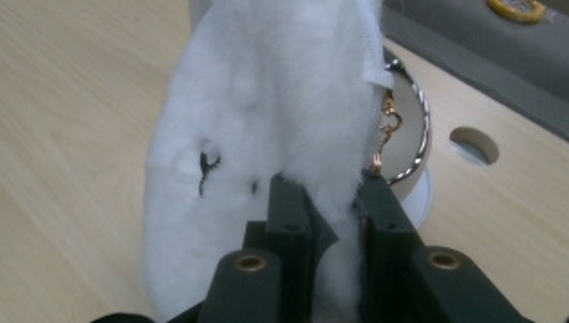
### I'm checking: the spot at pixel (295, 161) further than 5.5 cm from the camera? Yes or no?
yes

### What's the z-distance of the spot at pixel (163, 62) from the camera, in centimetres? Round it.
~40 cm

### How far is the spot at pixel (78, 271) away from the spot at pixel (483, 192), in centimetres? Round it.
~33 cm

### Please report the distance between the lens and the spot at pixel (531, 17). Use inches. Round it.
~74 in

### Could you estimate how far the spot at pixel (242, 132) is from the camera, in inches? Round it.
~5 in

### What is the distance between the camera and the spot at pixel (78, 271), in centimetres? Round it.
~26 cm

